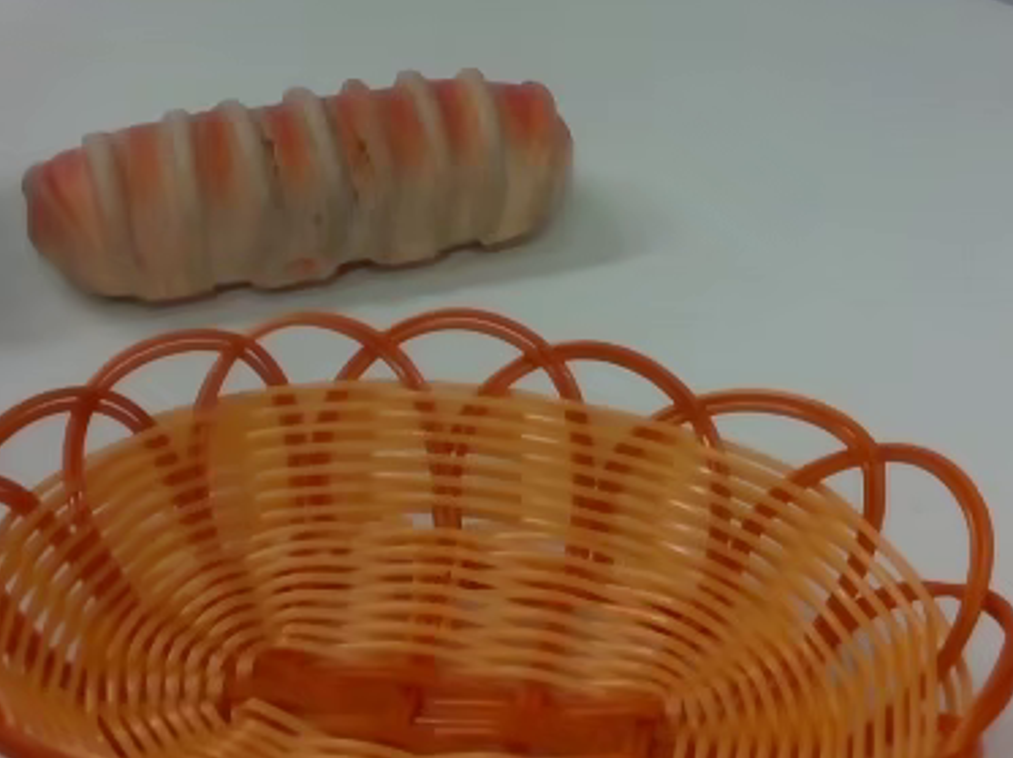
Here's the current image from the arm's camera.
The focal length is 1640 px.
Which vertical edge of the picture, right or left, is furthest from the loaf? Answer in JSON. -> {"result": "right"}
To move the loaf closer to the middle of the picture, which way would it have to go, left or right? Answer in JSON. -> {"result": "right"}
